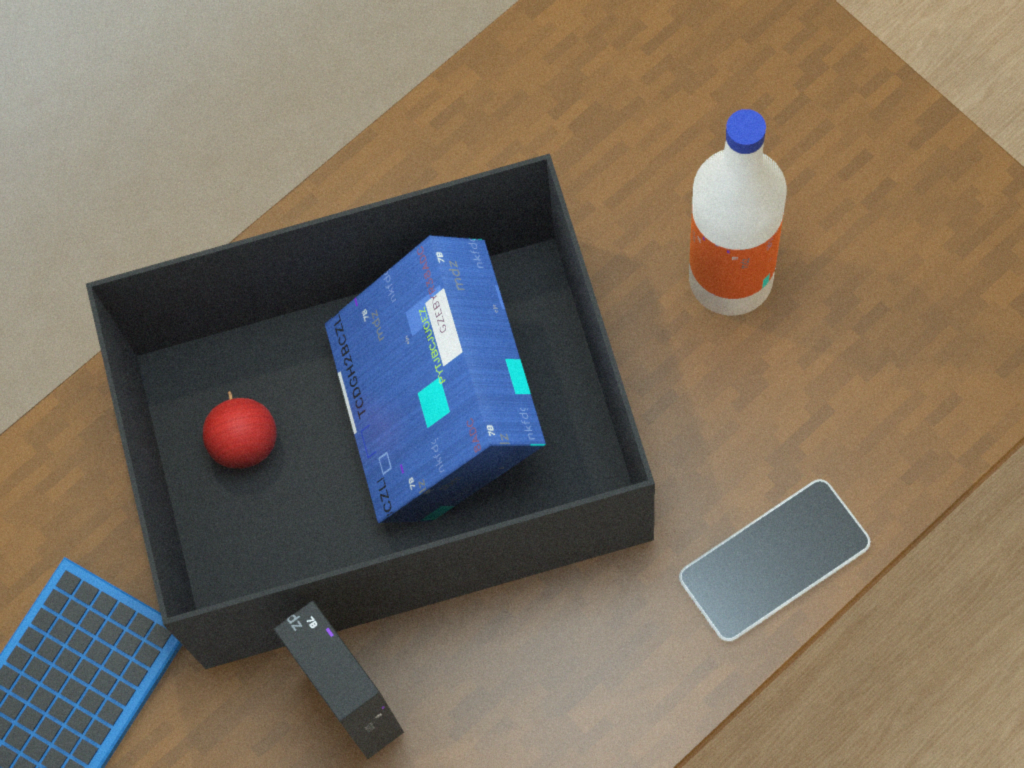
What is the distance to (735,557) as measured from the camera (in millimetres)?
1812

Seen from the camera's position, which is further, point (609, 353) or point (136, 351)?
point (136, 351)

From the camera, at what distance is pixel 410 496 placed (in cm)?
177.2

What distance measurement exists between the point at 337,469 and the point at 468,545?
0.221 m

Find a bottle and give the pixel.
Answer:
[736,220]

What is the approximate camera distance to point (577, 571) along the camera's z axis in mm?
1824

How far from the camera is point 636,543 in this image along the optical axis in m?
1.823

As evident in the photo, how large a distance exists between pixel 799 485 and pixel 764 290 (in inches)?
6.89

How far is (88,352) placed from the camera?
2.577 m

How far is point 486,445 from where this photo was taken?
169.8cm

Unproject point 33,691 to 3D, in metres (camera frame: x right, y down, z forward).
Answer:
(-0.407, 0.261, 1.803)

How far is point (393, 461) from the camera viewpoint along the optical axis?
1790mm

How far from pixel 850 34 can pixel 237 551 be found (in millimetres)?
740

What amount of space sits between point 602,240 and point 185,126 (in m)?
0.630

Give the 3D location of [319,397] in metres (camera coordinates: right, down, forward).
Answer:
(-0.171, 0.012, 1.888)

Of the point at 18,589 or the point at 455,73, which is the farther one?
the point at 455,73

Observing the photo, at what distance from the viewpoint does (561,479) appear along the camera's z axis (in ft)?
6.068

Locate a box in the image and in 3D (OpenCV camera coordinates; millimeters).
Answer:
(339, 679), at (-132, 227, 1628)
